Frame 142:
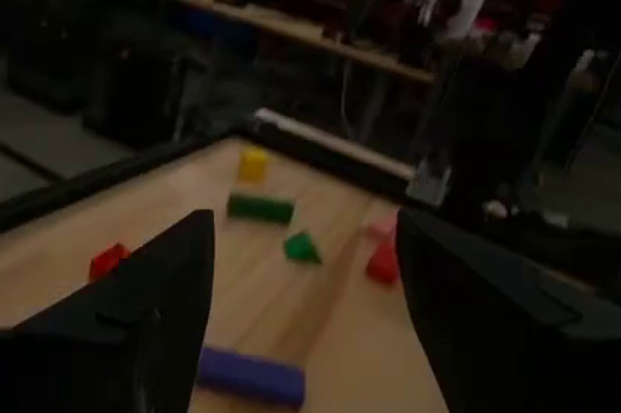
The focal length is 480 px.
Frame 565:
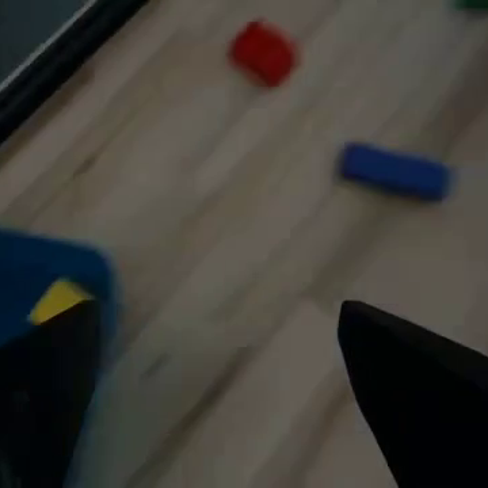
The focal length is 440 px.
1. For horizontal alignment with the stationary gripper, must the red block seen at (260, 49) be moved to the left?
Yes.
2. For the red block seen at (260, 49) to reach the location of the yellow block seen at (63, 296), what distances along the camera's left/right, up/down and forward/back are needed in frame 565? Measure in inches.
Left: 5.2 in / down: 7.2 in / back: 2.8 in.
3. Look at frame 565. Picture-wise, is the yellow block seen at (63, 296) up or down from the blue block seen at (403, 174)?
Down.
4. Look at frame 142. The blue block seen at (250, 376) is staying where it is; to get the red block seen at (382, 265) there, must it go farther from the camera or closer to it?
Closer.
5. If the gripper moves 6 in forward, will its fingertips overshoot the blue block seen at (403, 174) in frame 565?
No.
